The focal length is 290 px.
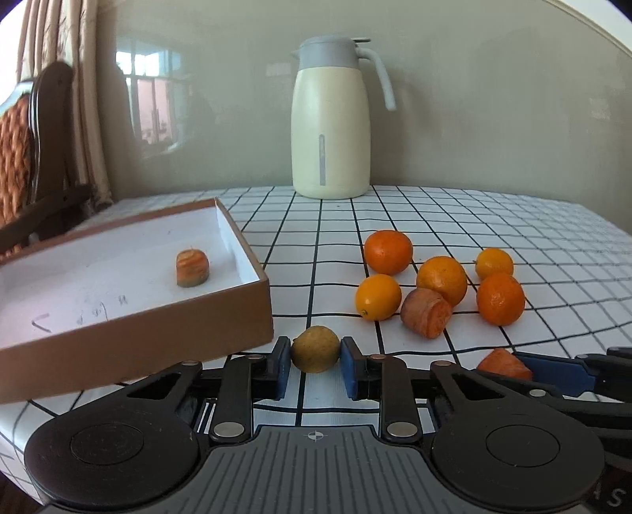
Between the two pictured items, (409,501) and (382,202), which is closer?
(409,501)

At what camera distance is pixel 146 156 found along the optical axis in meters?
0.558

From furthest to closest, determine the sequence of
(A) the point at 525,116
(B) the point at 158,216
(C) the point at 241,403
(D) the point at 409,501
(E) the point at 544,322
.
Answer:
(A) the point at 525,116 > (B) the point at 158,216 > (E) the point at 544,322 > (C) the point at 241,403 > (D) the point at 409,501

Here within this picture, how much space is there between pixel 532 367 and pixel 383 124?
0.519 meters

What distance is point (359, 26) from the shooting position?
16.45 inches

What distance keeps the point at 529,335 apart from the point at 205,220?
0.339 meters

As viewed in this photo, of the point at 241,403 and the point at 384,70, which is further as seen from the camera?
the point at 384,70

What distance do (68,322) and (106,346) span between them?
114mm

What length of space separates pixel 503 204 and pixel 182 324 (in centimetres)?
53.4

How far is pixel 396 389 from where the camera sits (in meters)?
0.079

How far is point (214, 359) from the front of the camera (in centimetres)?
16.8

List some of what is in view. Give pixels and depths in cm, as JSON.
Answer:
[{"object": "dull yellow fruit", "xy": [316, 348], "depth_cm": 13.7}, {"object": "cream thermos jug", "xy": [330, 118], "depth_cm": 39.4}, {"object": "tabletop", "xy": [493, 222], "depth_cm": 37.1}, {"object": "brown box", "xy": [158, 332], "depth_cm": 14.3}]

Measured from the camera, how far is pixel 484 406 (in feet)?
0.208

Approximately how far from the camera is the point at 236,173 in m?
0.575

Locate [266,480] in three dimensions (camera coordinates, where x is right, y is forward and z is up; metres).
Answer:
(-0.009, 0.045, -0.039)

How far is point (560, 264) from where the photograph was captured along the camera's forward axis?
26.0 centimetres

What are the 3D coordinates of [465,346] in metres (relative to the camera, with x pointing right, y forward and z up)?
(0.097, 0.170, -0.047)

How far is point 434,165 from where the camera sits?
1.779 ft
